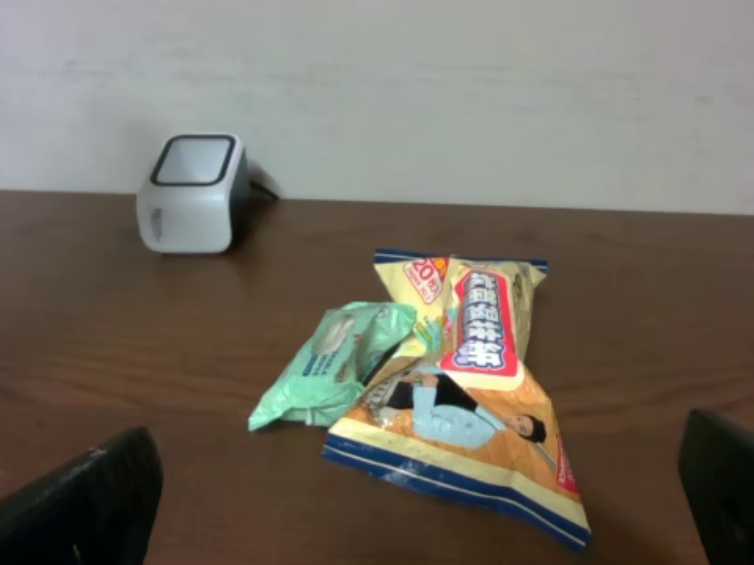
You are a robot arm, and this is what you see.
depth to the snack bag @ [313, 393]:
11.8 inches.
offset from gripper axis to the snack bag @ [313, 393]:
2.2 inches to the left, then 4.5 inches down.
